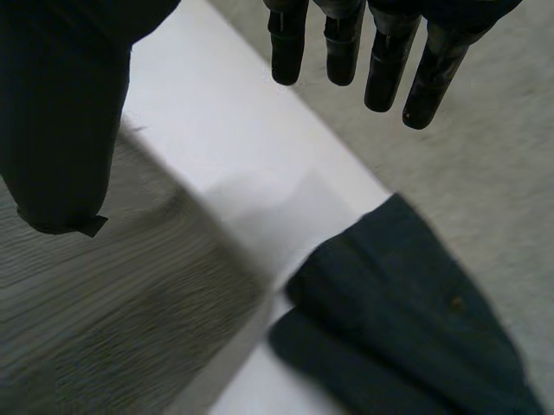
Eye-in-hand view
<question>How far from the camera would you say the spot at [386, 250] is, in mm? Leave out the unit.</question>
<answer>299</answer>
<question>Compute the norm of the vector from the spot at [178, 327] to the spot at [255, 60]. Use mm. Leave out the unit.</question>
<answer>525</answer>
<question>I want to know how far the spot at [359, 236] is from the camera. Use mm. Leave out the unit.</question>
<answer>289</answer>
